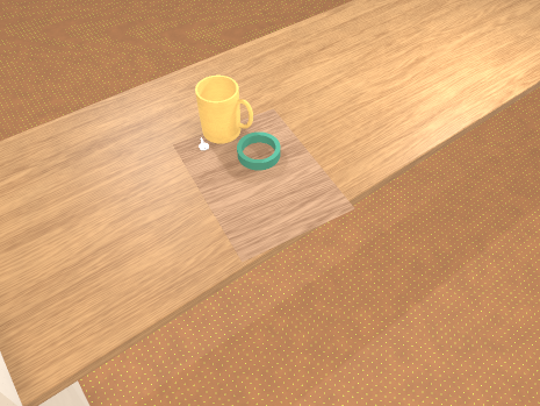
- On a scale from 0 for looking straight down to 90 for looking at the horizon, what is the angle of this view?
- 38 degrees
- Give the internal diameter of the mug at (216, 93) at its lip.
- 0.085 m
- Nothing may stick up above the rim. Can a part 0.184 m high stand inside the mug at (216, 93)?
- Nope
